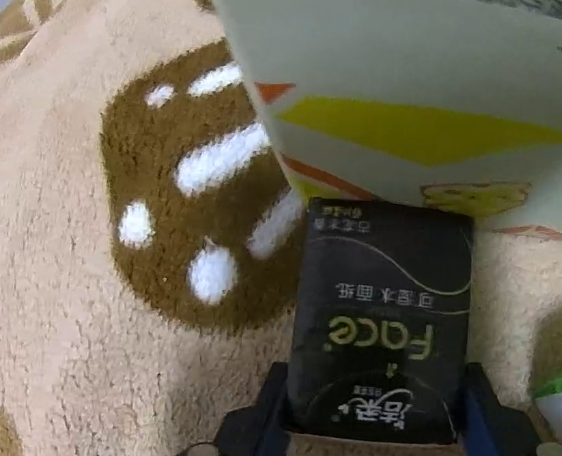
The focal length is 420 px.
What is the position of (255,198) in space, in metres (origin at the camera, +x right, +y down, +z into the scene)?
(-0.009, -0.010, 0.141)

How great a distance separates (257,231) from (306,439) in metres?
0.067

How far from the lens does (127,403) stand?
127 mm

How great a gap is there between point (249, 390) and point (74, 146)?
122 millimetres

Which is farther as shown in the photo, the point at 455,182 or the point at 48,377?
the point at 48,377

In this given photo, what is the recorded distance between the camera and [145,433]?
12.3cm

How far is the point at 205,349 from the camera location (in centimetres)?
12.9

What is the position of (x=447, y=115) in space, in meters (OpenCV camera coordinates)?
(0.026, -0.019, 0.063)

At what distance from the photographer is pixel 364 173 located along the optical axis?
0.310 feet

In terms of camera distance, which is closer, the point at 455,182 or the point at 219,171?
the point at 455,182

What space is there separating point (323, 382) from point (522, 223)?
71 mm

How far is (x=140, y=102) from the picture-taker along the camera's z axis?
160 mm

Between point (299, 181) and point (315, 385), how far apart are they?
0.051 m

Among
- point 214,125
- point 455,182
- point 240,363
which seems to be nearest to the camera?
point 455,182

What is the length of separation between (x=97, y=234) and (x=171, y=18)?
0.102 metres

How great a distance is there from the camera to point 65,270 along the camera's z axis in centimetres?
14.6

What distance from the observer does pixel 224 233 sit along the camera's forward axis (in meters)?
0.139

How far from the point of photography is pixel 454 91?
0.056 m

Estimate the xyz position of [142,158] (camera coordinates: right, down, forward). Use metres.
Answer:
(-0.053, -0.026, 0.151)

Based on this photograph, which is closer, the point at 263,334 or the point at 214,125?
the point at 263,334

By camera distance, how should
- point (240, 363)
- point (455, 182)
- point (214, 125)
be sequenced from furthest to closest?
point (214, 125) → point (240, 363) → point (455, 182)

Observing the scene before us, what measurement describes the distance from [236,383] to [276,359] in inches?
0.59

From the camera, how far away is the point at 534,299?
113mm
